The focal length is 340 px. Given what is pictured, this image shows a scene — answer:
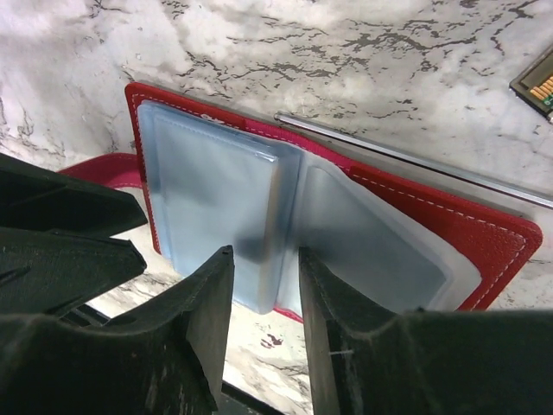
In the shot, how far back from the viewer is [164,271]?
230 millimetres

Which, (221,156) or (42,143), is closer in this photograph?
(221,156)

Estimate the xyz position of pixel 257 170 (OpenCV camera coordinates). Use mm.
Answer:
(-8, -14, 122)

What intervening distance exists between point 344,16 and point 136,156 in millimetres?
125

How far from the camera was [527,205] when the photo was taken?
98 mm

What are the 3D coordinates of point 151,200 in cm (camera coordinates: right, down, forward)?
(-6.3, -0.5, 16.8)

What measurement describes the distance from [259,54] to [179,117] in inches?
1.59

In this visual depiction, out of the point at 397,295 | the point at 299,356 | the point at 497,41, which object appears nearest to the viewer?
the point at 497,41

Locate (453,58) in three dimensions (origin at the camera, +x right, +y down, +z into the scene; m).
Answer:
(0.045, -0.040, 0.088)

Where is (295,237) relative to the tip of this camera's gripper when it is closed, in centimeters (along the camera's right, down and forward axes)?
(1.3, -0.8, -0.8)

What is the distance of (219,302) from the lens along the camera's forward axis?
0.109 meters

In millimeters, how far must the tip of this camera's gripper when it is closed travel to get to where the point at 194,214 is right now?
37

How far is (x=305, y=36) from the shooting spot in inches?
4.05

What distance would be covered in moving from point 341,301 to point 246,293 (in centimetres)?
8.8

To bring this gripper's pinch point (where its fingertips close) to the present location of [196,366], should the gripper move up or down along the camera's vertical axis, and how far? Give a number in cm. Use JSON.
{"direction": "down", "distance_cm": 1.7}

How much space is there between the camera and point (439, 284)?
0.117m

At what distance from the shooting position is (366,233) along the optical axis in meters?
0.123

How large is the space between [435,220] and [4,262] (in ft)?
0.443

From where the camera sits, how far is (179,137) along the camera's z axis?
13.3 cm

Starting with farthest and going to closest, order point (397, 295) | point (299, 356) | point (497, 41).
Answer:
point (299, 356) → point (397, 295) → point (497, 41)

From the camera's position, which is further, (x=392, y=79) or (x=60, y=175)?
(x=60, y=175)

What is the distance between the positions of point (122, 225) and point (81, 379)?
12.7cm

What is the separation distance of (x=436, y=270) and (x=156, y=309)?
9.0 cm

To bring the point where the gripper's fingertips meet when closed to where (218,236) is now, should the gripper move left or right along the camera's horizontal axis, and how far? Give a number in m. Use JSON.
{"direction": "left", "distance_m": 0.022}

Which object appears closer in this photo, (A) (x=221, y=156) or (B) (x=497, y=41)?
(B) (x=497, y=41)

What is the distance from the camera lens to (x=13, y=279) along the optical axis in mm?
106

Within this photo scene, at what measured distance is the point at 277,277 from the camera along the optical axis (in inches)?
6.26
